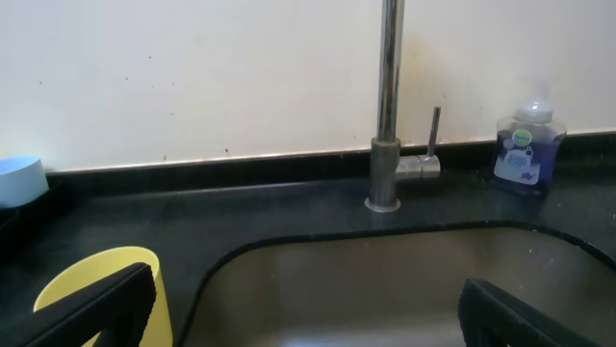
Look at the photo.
- camera range to the point at <350, 113>: 483 mm
- 3D distance between the soap bottle at <528, 149> and the upright chrome faucet at <387, 106>: 222 mm
- foreground pick, the upright chrome faucet at <387, 106> vs the point at <413, 66>: The upright chrome faucet at <387, 106>
- the soap bottle at <528, 149> depth (from camera): 433 mm
- range the point at <350, 113> to the point at <371, 38>: 108 mm
- the point at <553, 142> z-depth: 422 mm
- straight-line distance the point at <378, 304> to the point at <22, 298>: 418 mm
